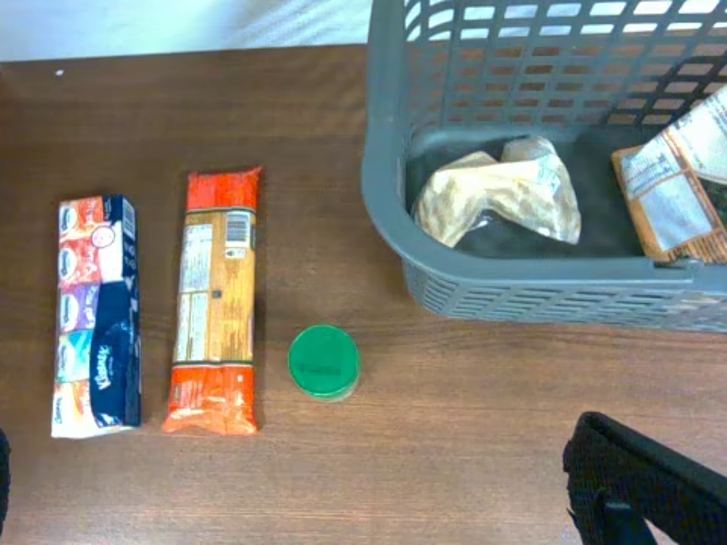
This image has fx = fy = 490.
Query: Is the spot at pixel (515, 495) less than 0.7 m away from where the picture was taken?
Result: Yes.
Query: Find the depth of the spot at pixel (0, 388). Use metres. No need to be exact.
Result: 0.52 m.
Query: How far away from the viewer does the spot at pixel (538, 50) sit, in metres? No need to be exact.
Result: 0.50 m.
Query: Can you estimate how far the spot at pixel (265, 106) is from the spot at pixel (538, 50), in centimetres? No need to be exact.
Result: 34 cm.
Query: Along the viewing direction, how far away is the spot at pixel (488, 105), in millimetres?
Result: 551 mm.
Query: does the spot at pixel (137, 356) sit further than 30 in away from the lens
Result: No.
